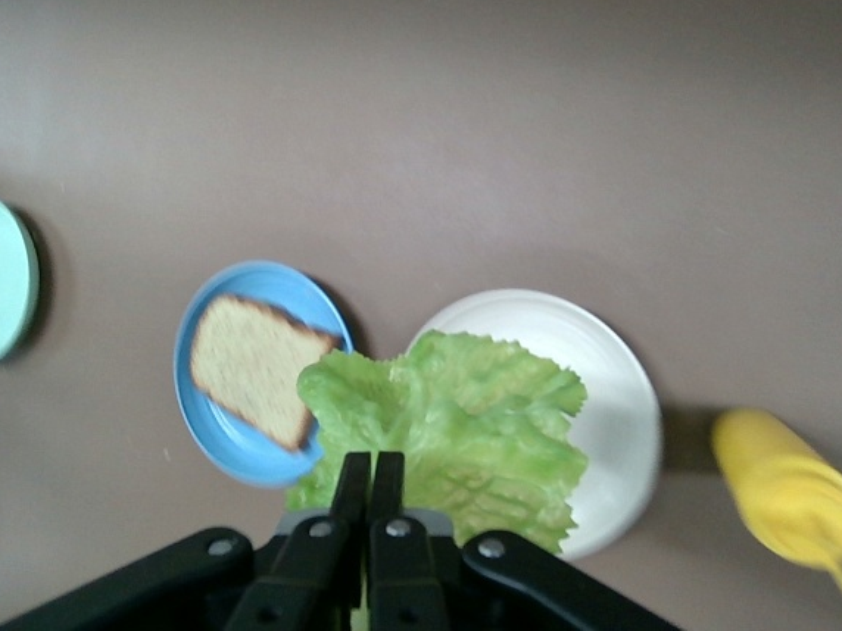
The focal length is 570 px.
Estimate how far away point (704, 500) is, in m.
0.40
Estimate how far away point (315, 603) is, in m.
0.09
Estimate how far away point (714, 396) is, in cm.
39.8
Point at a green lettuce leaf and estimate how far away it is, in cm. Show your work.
Location: (474, 409)
Opposite edges: (319, 422), (579, 451)
Span in pixels = sqrt((579 - 319)^2 + (451 - 422)^2) = 262 px
Physical span ≈ 7.8 cm
Depth = focal length * physical span / span in pixels = 570 * 7.8 / 262 = 17.0 cm
